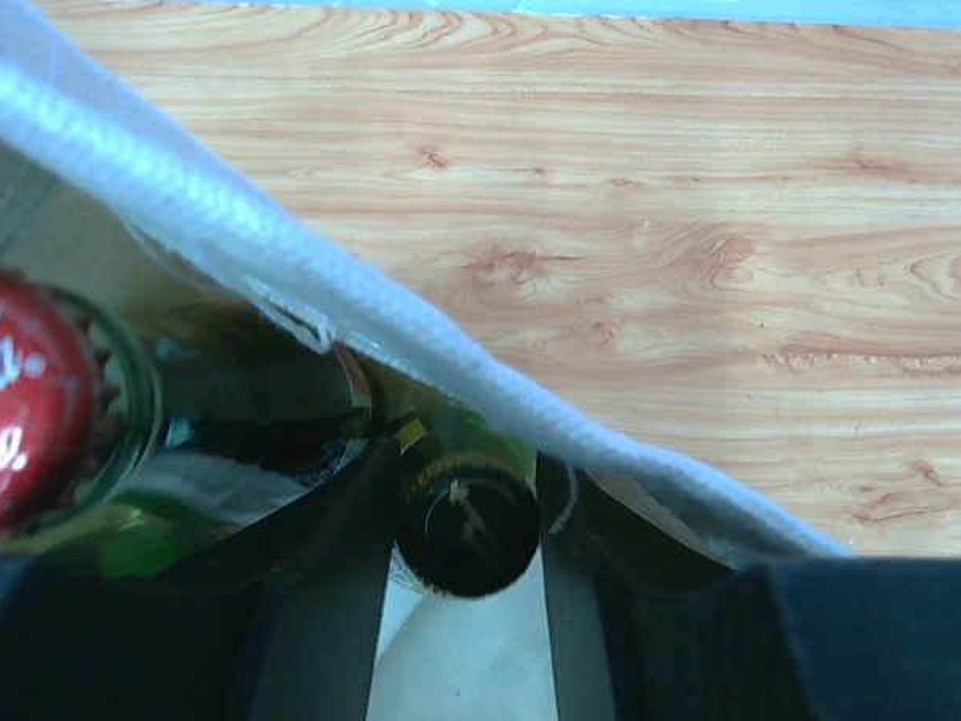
- Which side of the bottle located at (x=467, y=535), left or right from the camera's view, can a gripper come in from sideways with no risk of bumping the red cap located at (x=33, y=415)?
- right
- If a box is put right beside the red cap located at (x=33, y=415) on its right-hand side in the picture, is it horizontally closer to the bottle located at (x=467, y=535) than the red cap located at (x=33, y=415) is?
- yes
- Under the convention that brightness falls off with distance from the lens in a depth image, which object shows up more brightly, the red cap located at (x=33, y=415) or the bottle located at (x=467, y=535)?
- the red cap
